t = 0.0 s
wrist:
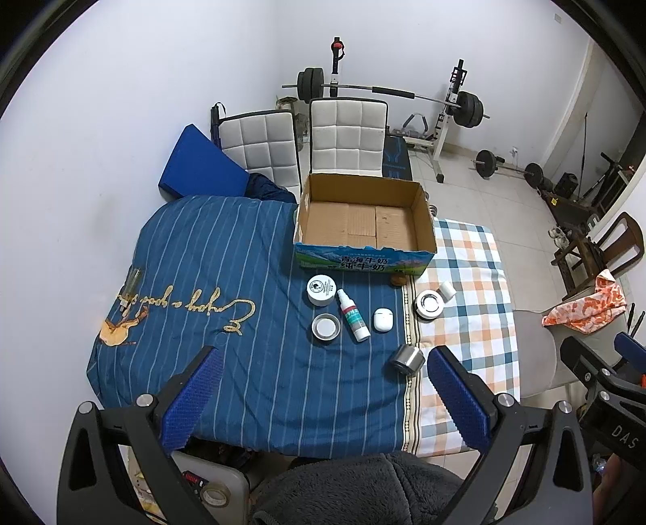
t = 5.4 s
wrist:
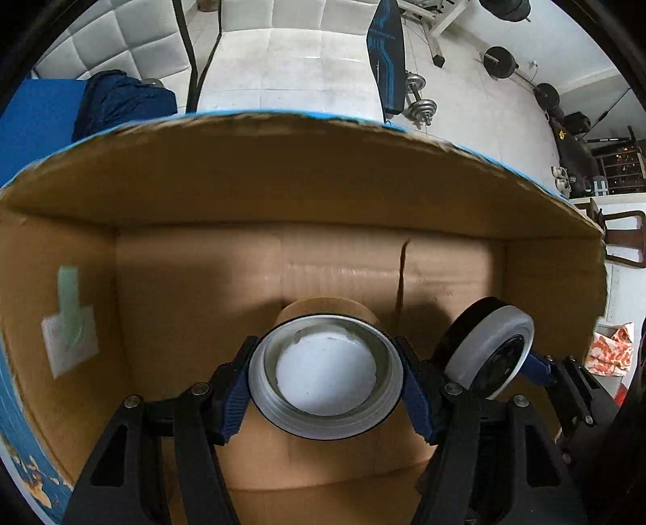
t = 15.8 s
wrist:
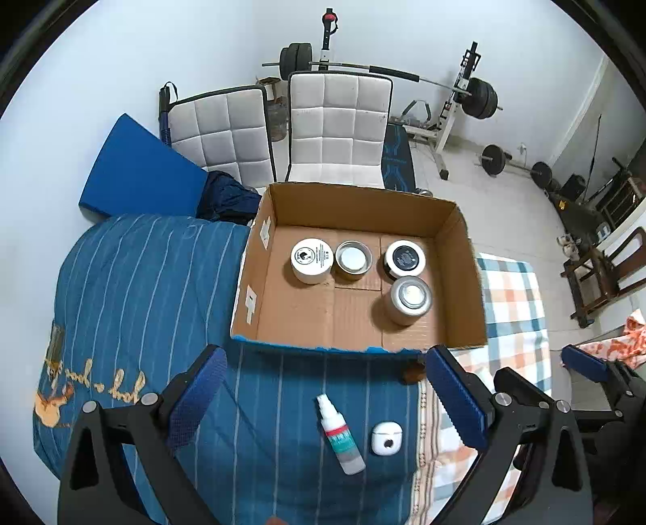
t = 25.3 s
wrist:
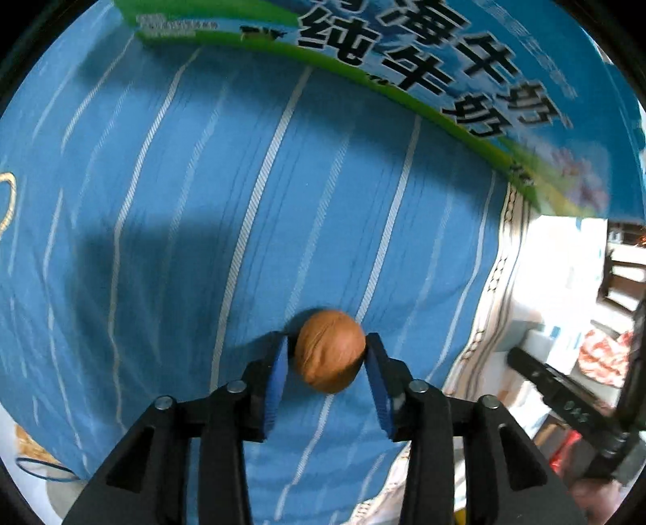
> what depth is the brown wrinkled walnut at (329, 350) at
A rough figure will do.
4 in or so.
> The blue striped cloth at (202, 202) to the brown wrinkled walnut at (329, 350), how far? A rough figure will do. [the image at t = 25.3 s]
Around 3 in.
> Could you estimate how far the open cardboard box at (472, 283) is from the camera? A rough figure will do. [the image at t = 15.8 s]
I'd estimate 13 in.
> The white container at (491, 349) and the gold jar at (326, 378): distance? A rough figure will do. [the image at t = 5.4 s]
approx 3 in
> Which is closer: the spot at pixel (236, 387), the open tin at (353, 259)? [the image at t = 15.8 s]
The spot at pixel (236, 387) sits closer.
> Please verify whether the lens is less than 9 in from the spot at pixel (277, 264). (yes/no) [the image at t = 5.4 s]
yes
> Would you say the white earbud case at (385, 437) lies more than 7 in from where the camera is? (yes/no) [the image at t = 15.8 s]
yes
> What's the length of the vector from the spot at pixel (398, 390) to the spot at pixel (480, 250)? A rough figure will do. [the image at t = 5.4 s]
About 6 in, straight-line.
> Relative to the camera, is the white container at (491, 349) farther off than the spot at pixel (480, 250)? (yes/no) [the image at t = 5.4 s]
no
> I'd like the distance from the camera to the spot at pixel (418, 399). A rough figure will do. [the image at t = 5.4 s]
It's 3 in away.
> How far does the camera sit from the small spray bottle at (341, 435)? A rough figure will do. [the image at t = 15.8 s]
That's 11 in.
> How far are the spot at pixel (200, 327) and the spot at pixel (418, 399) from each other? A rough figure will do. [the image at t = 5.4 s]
roughly 5 in
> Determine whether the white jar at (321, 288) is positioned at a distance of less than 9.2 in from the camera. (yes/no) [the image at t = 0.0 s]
no
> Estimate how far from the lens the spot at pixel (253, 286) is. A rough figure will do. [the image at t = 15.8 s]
14 in from the camera.
